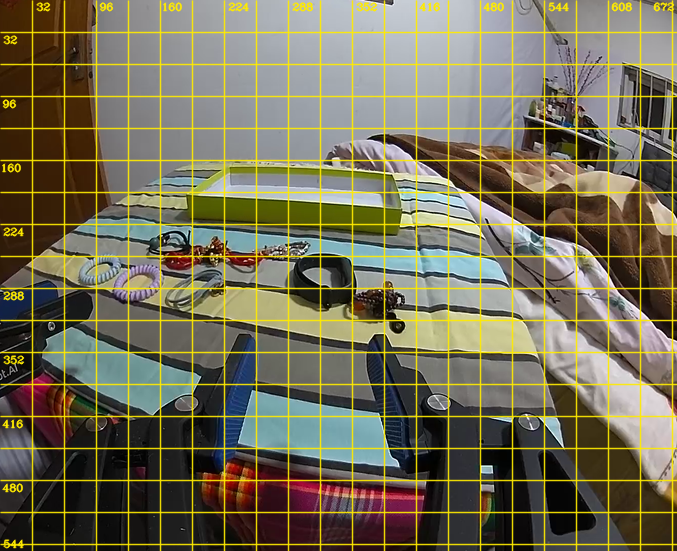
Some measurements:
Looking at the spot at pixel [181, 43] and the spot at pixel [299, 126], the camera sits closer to the spot at pixel [181, 43].
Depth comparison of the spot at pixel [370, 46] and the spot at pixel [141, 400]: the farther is the spot at pixel [370, 46].
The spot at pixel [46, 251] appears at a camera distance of 291 millimeters.
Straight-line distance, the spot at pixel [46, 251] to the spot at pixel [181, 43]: 1216 millimeters.
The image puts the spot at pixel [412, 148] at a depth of 783 millimeters.
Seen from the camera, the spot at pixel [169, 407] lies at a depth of 71 millimeters.
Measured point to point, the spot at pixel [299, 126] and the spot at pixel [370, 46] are 578 millimeters apart.
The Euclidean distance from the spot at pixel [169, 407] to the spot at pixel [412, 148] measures 843 millimeters.
